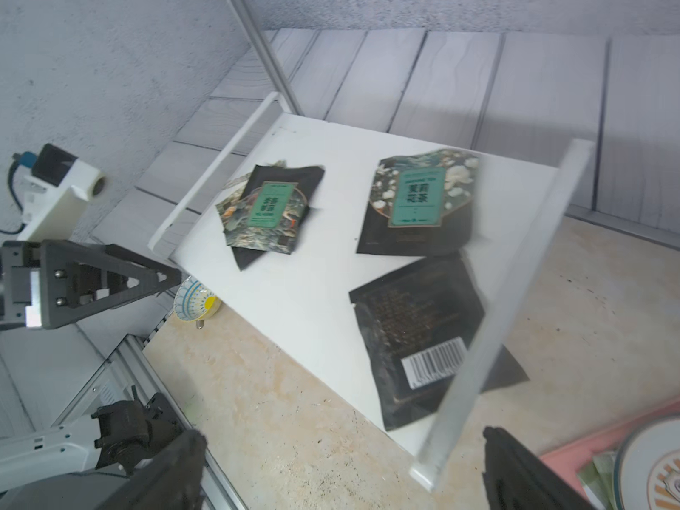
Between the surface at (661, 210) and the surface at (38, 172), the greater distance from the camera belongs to the surface at (661, 210).
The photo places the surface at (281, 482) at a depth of 465 millimetres.
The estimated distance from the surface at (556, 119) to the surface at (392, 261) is 428 millimetres.
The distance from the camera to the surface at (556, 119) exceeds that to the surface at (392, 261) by 239 millimetres.
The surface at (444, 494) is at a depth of 382 millimetres.
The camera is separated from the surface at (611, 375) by 380 millimetres.
